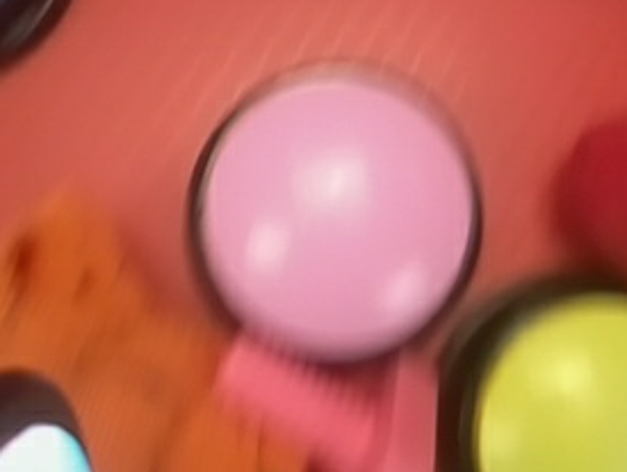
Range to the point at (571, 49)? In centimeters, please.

24.0

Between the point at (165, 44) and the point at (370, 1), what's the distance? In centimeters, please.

6.8

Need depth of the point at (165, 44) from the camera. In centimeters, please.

24.0

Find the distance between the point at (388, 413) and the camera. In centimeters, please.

20.5

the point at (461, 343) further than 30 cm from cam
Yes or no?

No.

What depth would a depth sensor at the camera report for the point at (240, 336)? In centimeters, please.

21.5

